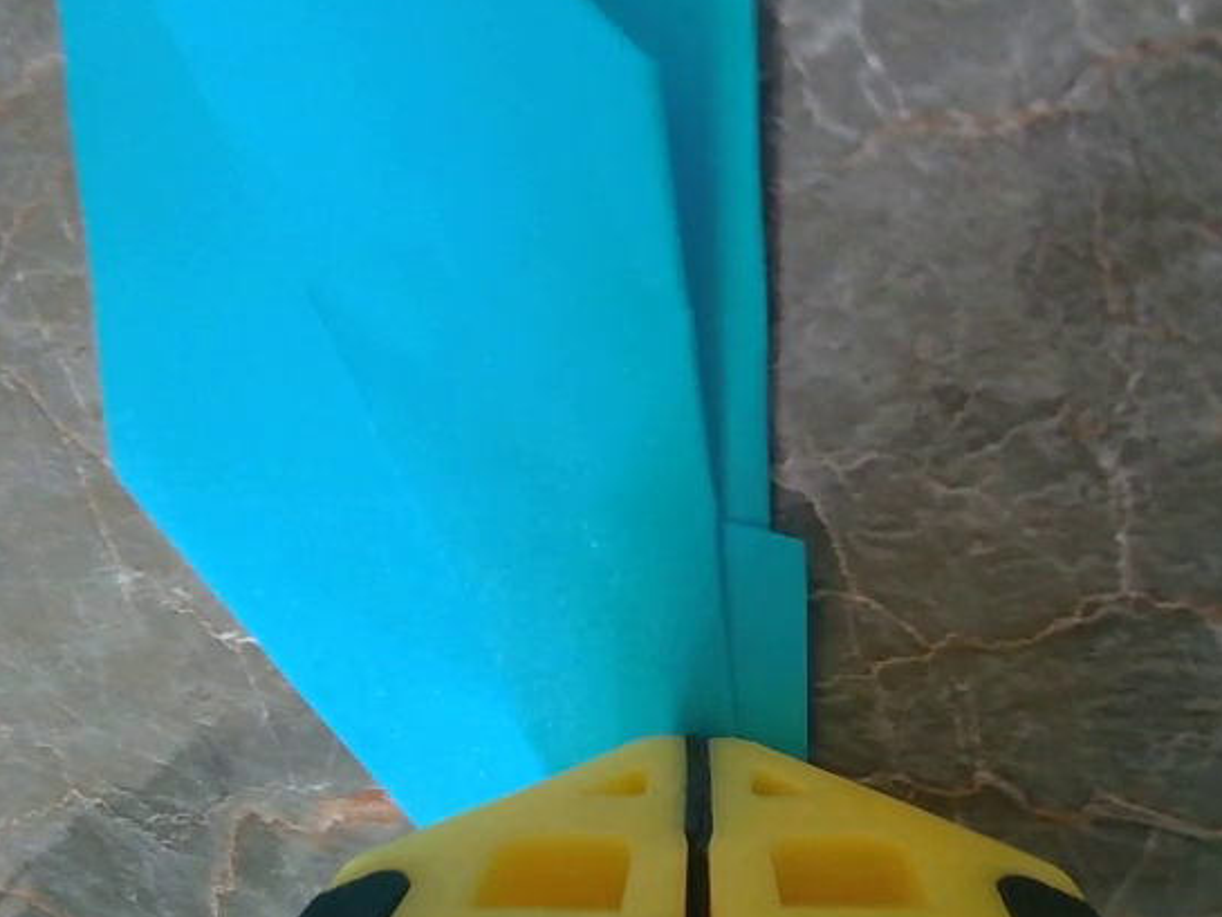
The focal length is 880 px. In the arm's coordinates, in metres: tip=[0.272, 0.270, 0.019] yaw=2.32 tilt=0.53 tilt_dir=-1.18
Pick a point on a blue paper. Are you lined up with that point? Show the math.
Blue paper: at (433, 377)
Spot straight below the gripper: (713, 773)
Offset right in the image ≈ -0.029 m
Offset up in the image ≈ 0.042 m
Image right, in the arm's axes = (cos(yaw), sin(yaw)) = (cos(2.32), sin(2.32)) = (-0.681, 0.732)
Image up, in the arm's axes = (-sin(yaw), cos(yaw)) = (-0.732, -0.681)
Move = offset right × image right + offset up × image up = -0.029 × (-0.681, 0.732) + 0.042 × (-0.732, -0.681) = (-0.011, -0.050) m
Goal = tip + move = (0.272, 0.270) + (-0.011, -0.050) = (0.261, 0.220) m
Distance to move = √((-0.011)² + (-0.050)²) = 0.051 m
Lined up (within 0.02 m)? 0.051 ≥ 0.02, so no
